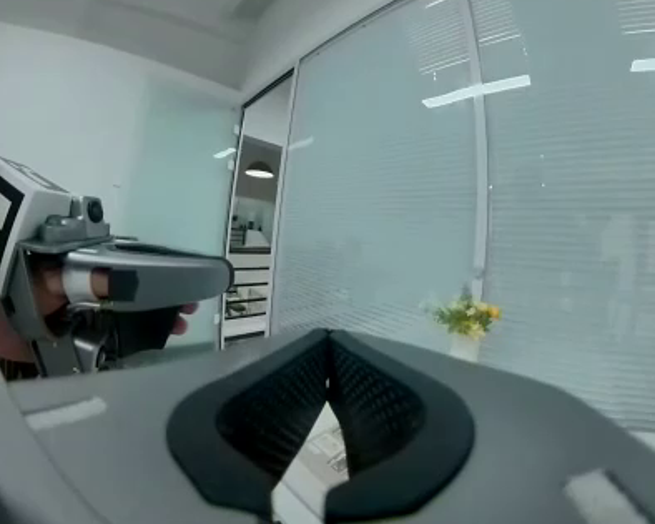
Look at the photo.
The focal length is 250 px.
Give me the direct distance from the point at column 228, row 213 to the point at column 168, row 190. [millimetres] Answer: 592 mm
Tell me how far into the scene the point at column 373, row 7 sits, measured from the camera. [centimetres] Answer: 91.2 cm from the camera.
